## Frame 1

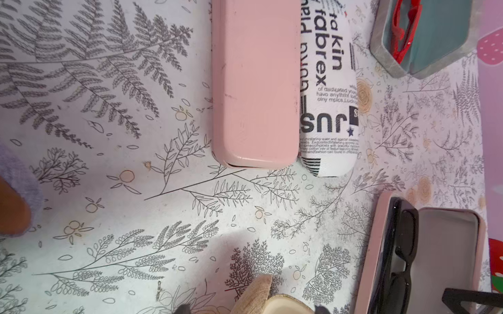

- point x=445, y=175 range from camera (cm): 37
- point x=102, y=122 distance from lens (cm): 16
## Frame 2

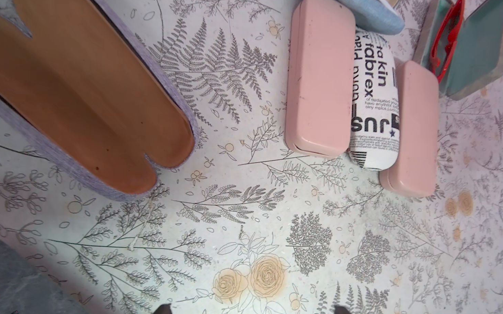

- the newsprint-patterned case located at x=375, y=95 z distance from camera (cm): 27
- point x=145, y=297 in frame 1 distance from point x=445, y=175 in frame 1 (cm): 46
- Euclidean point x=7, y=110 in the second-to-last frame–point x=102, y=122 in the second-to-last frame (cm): 4
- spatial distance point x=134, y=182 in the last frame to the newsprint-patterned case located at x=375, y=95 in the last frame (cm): 26
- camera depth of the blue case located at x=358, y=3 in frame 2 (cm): 27
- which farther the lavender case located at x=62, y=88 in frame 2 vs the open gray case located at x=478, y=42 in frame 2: open gray case
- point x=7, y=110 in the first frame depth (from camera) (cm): 14
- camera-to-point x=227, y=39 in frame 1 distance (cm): 17
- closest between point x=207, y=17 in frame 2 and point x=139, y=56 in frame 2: point x=139, y=56 in frame 2
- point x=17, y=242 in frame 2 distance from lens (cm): 17
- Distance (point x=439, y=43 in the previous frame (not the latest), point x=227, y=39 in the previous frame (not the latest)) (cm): 27
